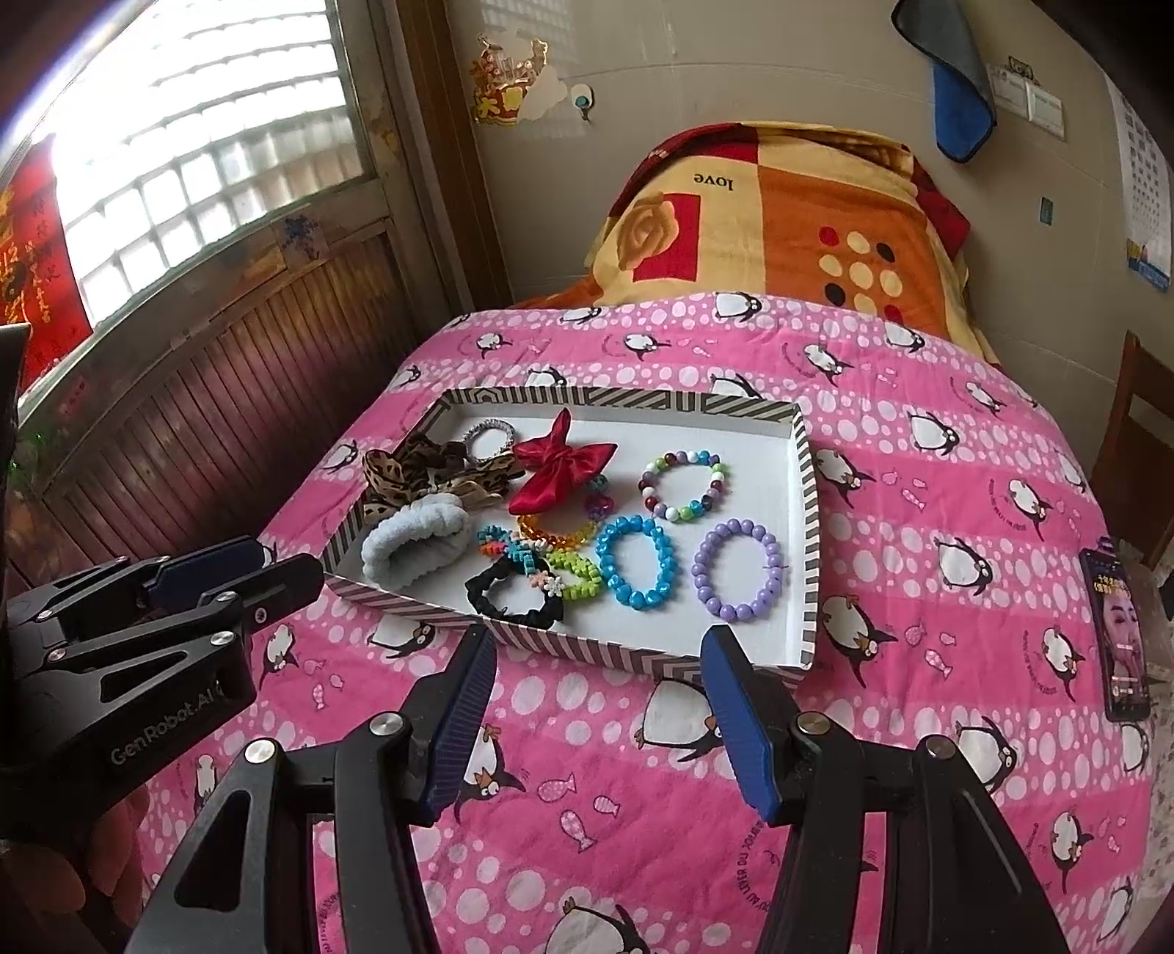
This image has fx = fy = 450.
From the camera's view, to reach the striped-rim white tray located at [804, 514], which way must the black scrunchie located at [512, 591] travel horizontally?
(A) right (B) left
(A)
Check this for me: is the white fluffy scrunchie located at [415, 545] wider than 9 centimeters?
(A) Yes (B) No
(B)
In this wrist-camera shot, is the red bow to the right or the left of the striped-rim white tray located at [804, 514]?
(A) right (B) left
(B)
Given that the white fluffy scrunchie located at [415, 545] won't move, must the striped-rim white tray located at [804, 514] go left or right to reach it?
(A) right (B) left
(B)
